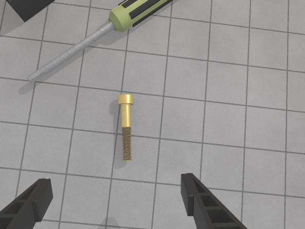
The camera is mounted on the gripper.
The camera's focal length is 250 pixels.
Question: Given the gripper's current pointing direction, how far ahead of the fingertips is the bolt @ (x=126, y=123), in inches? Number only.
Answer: 1.6

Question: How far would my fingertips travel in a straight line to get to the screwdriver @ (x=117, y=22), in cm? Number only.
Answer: 9.2

